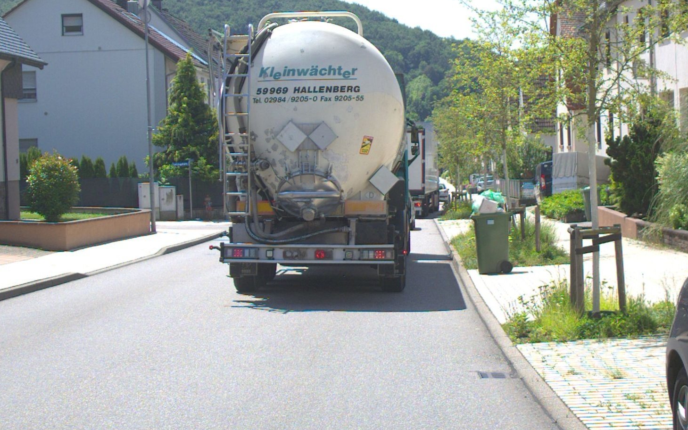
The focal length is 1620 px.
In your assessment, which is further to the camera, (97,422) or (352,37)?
(352,37)

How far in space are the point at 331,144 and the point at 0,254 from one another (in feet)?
46.0

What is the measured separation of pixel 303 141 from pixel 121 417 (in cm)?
1010

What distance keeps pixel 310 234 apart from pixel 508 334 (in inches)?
192

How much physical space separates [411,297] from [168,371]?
9550mm

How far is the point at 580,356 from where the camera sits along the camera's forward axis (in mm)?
14603

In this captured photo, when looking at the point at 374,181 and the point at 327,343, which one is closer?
the point at 327,343

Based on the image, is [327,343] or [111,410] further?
[327,343]

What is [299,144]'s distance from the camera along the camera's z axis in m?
20.9

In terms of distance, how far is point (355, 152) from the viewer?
21.0 meters

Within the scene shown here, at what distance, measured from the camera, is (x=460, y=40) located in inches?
1252

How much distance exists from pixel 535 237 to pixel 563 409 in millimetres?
20185

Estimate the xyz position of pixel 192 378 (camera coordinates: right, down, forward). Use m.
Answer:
(-1.24, 1.33, 13.21)

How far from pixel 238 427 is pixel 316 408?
98 cm

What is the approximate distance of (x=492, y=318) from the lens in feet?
63.4

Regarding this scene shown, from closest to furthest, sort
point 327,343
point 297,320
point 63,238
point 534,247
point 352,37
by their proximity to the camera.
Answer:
point 327,343 < point 297,320 < point 352,37 < point 534,247 < point 63,238

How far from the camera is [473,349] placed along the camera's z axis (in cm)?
1578

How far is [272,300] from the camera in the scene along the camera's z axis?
2233 cm

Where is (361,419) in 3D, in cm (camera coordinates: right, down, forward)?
(12, 136, 1083)

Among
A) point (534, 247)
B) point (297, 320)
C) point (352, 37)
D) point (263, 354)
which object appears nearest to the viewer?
point (263, 354)

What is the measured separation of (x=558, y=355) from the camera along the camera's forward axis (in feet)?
48.3

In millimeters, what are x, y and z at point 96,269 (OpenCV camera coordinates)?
(-4544, 990, 29579)

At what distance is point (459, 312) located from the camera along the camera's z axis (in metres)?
20.1
